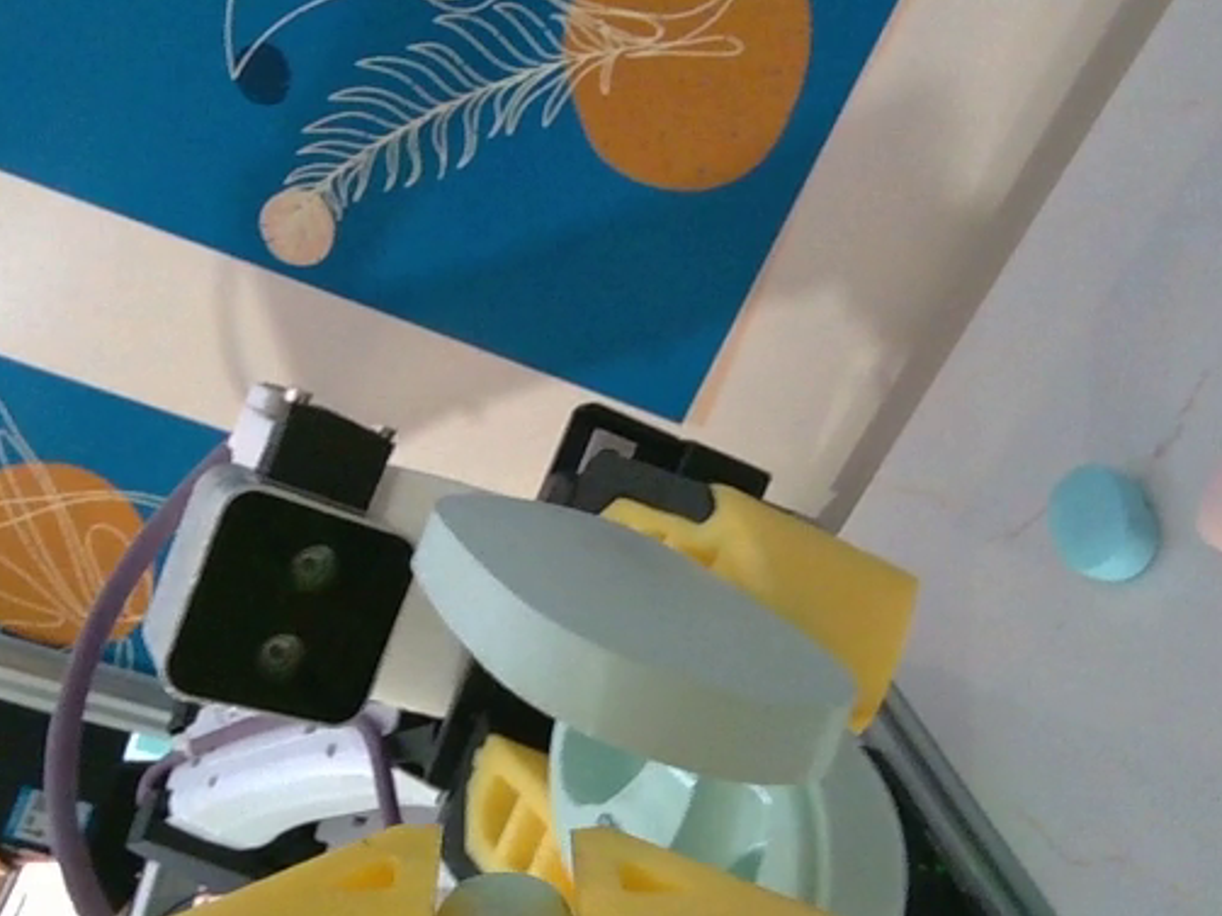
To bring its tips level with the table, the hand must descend 356 millimetres.
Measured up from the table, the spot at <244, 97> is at 488 millimetres.
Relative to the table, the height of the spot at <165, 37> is 542 millimetres.
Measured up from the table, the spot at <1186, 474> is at 0 millimetres.
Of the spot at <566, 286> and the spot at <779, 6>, the spot at <566, 286> is higher.
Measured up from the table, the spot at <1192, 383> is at 0 millimetres.
